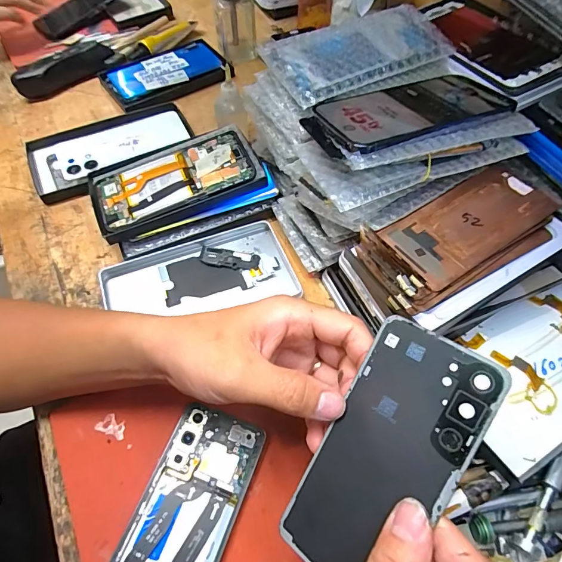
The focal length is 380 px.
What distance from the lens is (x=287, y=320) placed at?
0.230 meters

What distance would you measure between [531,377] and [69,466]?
367 millimetres

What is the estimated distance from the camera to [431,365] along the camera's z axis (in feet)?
0.664

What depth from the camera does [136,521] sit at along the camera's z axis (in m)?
0.274

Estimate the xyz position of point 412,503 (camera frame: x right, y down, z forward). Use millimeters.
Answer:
(64, 108, 187)

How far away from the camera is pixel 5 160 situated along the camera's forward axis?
0.469 m

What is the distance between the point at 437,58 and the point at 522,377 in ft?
0.972

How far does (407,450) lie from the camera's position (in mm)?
200

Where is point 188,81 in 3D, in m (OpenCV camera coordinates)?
(-0.129, -0.278, 0.537)

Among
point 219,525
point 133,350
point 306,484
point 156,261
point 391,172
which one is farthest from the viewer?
point 156,261

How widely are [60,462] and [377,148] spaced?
0.342 m

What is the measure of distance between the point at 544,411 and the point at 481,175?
0.200 meters

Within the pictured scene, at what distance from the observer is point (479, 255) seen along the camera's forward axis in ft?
0.986

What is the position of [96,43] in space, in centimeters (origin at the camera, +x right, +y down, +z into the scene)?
(-26.5, -34.1, 55.3)

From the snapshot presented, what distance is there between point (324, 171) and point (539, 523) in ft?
0.979

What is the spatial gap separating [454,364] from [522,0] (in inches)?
12.87

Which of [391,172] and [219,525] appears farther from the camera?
[391,172]

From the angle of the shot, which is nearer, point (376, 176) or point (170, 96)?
point (376, 176)

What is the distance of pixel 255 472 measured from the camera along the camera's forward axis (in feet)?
0.970

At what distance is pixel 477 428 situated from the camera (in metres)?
0.185

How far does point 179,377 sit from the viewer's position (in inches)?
8.75

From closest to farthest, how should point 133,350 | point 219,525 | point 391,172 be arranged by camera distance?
point 133,350 → point 219,525 → point 391,172

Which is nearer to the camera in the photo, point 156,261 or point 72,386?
point 72,386
